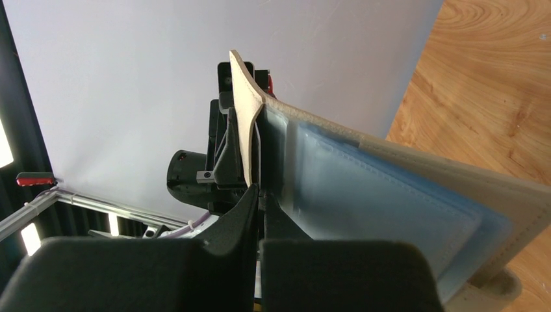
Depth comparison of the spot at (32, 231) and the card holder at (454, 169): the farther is the spot at (32, 231).
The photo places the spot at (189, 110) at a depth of 710 millimeters.
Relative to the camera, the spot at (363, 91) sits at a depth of 618 millimeters.
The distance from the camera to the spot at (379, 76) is 597 millimeters.
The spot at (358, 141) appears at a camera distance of 94 millimeters.
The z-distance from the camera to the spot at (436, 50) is 471 millimeters.
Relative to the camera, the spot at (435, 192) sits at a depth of 85 millimeters.
